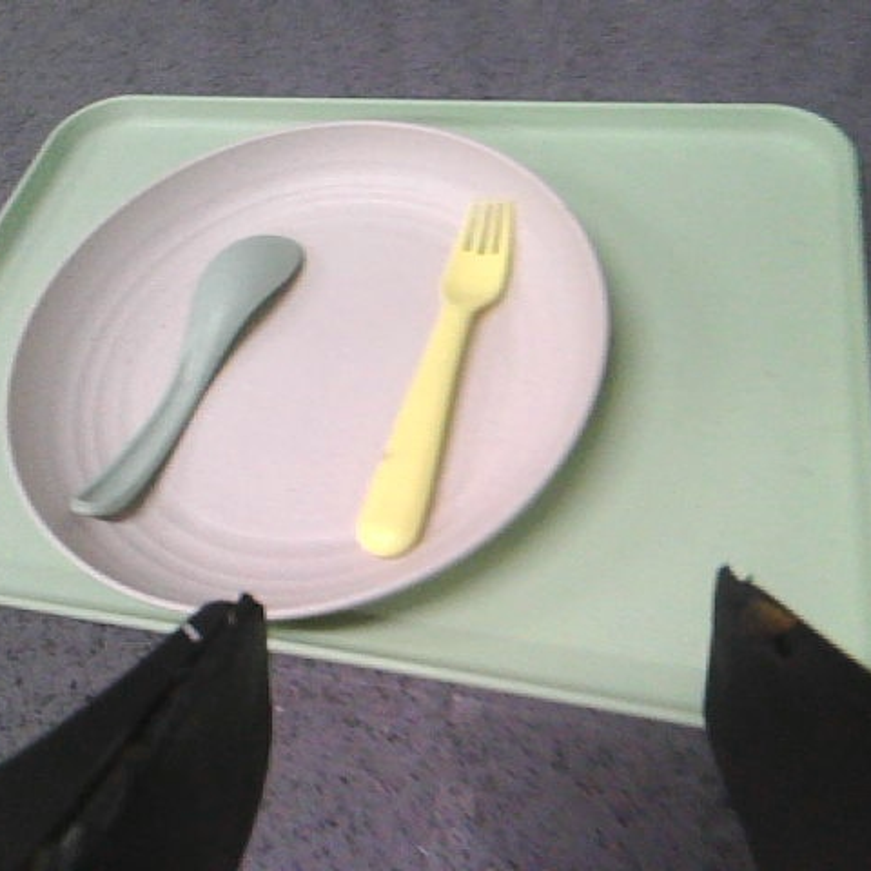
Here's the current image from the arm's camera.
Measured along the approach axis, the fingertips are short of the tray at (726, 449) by 18.9 centimeters.
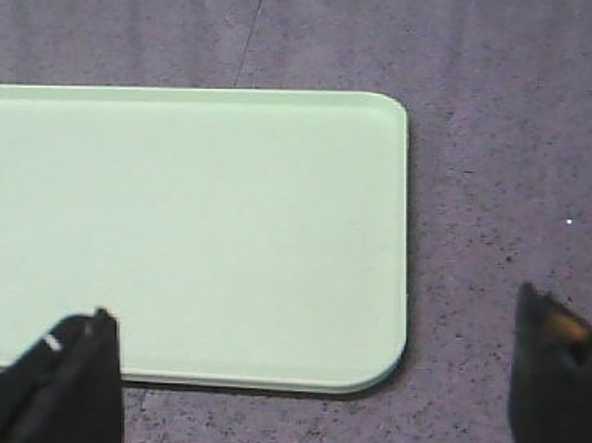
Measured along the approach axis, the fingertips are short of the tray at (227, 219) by 34.3 centimeters.
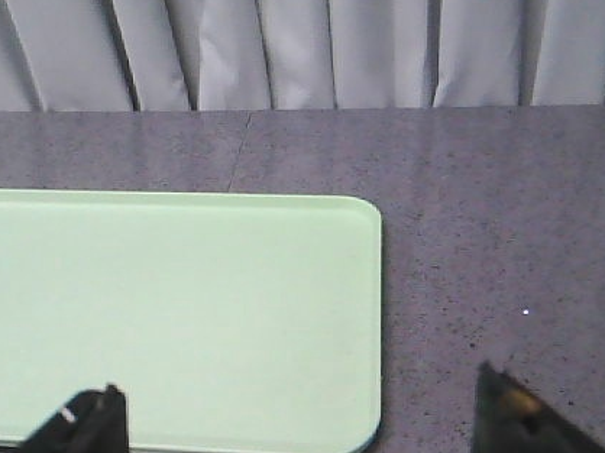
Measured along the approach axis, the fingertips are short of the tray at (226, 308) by 34.3 centimeters.
